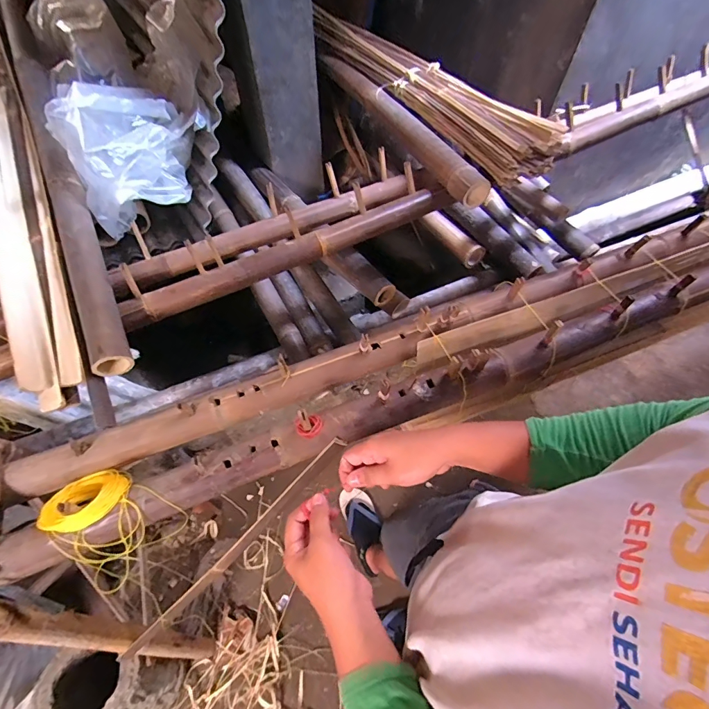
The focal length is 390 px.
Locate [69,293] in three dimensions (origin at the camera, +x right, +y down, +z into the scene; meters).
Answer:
(-0.554, -0.118, 0.765)

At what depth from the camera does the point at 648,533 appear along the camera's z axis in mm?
208

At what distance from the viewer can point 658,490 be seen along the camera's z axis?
21.8 cm

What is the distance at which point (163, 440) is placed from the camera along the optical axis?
681mm

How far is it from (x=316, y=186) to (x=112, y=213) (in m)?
0.769

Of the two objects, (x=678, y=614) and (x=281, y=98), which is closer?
(x=678, y=614)

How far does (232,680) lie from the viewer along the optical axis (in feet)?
3.810

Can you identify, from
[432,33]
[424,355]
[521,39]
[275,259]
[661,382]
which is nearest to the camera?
[424,355]

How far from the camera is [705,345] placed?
70.81 inches

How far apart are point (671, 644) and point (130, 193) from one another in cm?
110.4

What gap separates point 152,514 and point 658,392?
78.80 inches

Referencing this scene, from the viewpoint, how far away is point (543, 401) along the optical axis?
165.0cm

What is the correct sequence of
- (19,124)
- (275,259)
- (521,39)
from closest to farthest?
1. (275,259)
2. (19,124)
3. (521,39)

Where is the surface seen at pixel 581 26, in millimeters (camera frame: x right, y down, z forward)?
(673, -972, 1152)

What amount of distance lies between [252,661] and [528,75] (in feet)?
6.964

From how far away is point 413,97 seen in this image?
1043 millimetres

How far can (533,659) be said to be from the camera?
0.793ft

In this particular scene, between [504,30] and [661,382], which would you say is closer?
[504,30]

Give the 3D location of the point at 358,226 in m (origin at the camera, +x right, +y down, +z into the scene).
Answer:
(0.009, -0.298, 0.910)

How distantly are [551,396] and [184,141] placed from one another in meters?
1.624

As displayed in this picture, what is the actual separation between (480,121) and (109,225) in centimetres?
91.5

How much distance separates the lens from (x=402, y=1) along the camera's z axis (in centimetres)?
146.8

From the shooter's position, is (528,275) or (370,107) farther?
(528,275)
